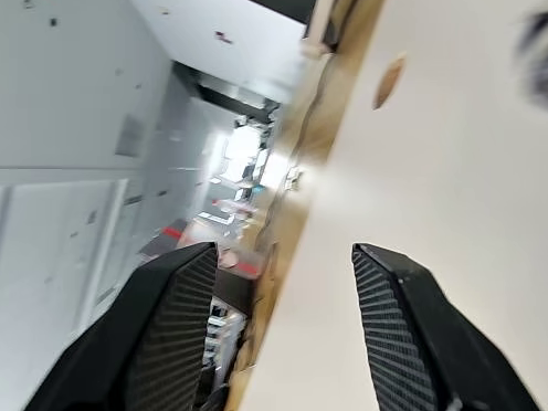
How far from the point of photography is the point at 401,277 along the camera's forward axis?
2.70 inches

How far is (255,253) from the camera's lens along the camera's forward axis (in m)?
0.706

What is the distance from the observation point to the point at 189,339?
7.8 cm

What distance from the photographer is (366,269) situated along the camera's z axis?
0.296ft

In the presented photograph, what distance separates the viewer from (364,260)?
0.298 feet

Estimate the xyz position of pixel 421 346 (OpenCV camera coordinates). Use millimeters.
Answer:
(26, 25, 55)

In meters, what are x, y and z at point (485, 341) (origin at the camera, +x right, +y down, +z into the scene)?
(0.037, 0.024, 0.055)

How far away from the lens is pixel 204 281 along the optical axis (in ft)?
0.301

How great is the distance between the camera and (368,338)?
0.301 ft

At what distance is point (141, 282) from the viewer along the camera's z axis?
0.070 m

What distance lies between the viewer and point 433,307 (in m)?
0.061
